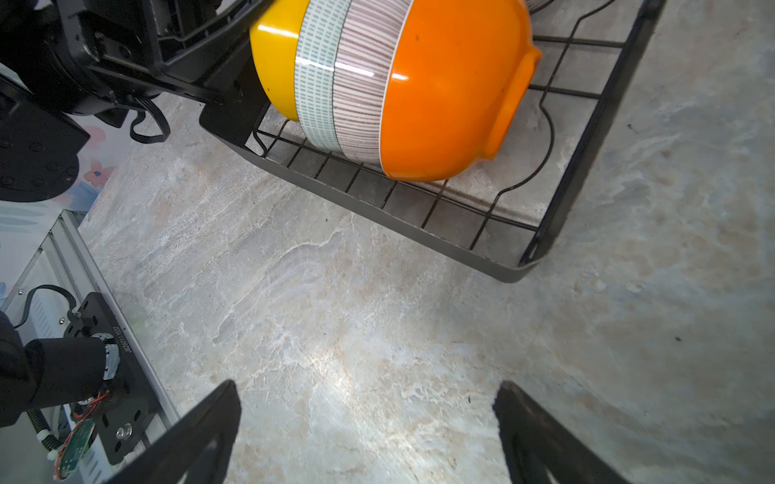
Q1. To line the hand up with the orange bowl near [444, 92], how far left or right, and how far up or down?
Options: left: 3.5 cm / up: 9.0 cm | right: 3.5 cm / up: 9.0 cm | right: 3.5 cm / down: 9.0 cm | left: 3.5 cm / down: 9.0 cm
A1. right: 3.5 cm / up: 9.0 cm

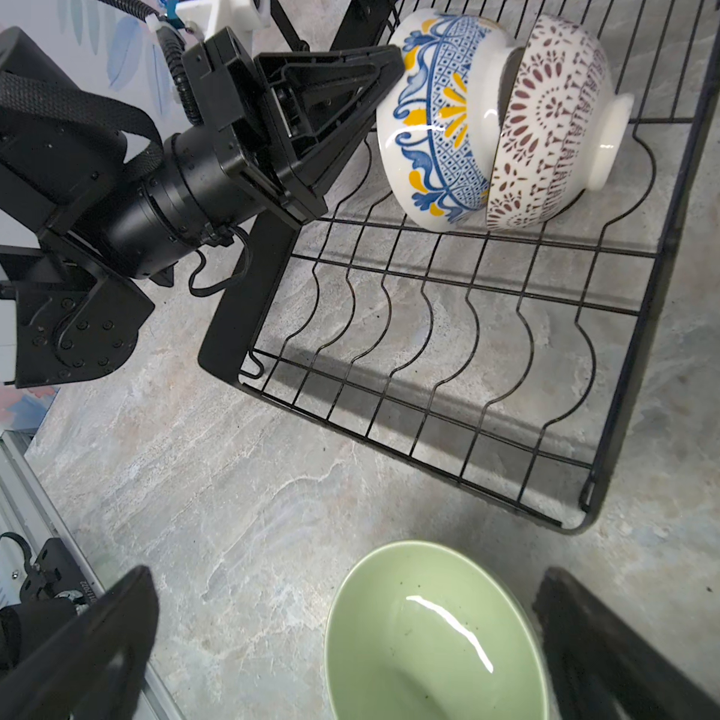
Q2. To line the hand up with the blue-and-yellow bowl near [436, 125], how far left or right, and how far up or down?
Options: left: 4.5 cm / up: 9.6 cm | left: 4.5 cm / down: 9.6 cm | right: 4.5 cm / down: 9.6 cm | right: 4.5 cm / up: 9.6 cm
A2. right: 4.5 cm / up: 9.6 cm

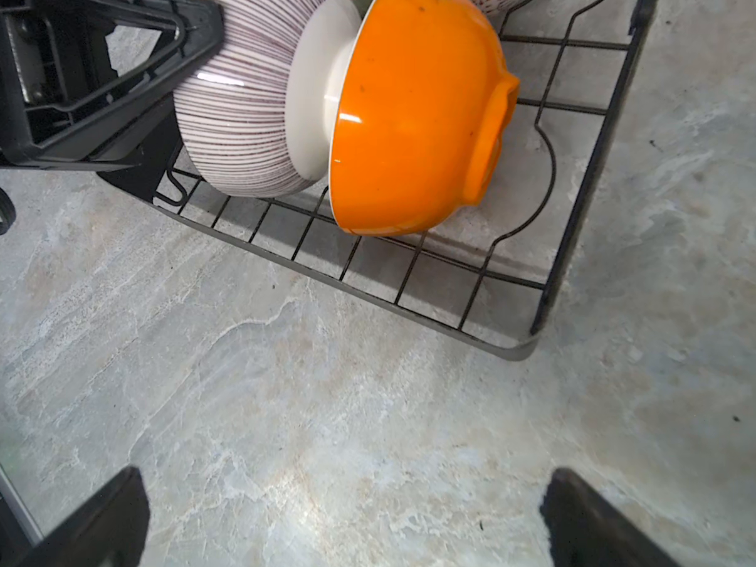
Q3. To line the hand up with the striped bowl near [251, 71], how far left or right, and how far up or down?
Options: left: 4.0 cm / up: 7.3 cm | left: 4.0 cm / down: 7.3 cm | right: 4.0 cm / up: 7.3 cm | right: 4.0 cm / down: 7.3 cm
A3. left: 4.0 cm / up: 7.3 cm

